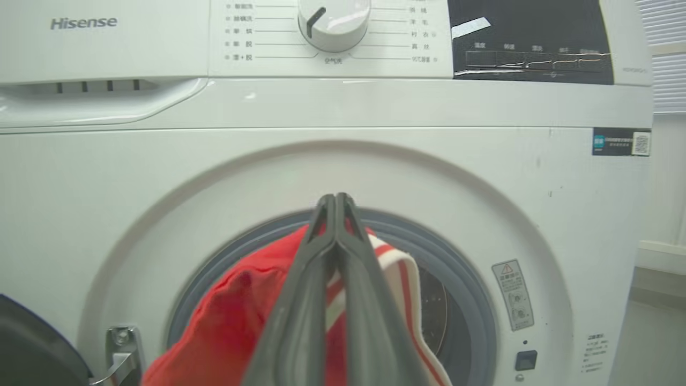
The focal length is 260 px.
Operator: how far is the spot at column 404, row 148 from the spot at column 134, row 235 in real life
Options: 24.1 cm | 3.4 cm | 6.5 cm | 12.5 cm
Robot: 24.1 cm
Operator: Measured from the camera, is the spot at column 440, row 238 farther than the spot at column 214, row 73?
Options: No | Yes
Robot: Yes
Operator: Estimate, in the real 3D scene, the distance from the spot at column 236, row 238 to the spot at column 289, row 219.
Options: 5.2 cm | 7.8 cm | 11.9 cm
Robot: 5.2 cm
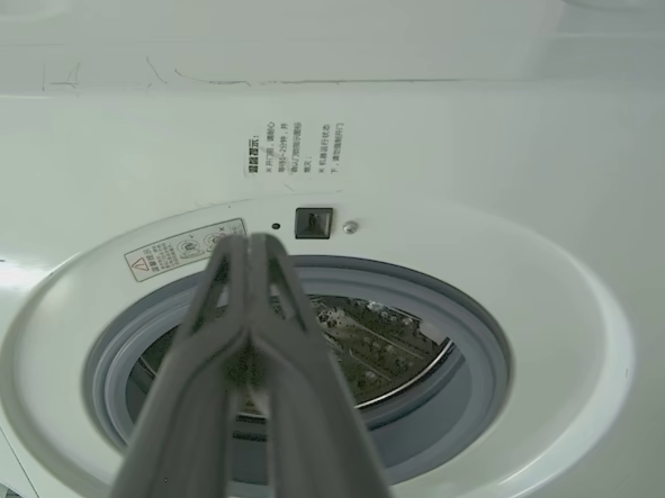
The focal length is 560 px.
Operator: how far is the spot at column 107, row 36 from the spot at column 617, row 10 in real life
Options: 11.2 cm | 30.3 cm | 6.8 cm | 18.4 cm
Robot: 30.3 cm
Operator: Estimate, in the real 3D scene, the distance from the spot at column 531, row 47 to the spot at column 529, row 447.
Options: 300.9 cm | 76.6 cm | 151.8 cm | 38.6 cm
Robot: 38.6 cm
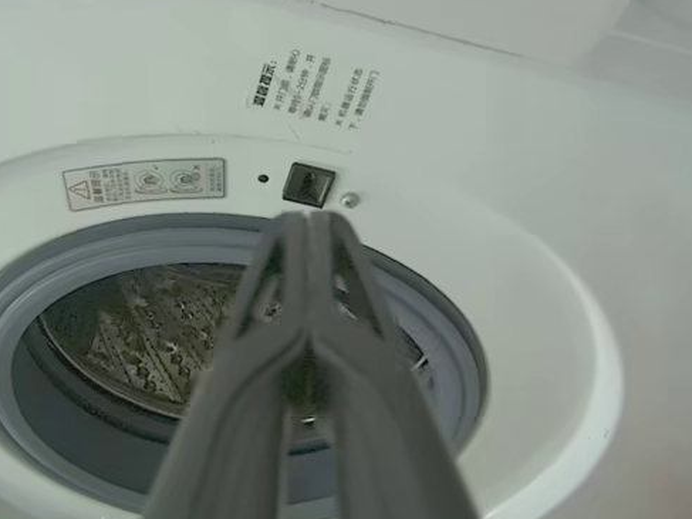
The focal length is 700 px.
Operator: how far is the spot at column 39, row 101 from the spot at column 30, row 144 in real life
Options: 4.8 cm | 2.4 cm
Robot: 2.4 cm
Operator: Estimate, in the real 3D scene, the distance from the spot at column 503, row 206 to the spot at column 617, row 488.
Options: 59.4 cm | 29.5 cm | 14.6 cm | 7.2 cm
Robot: 29.5 cm
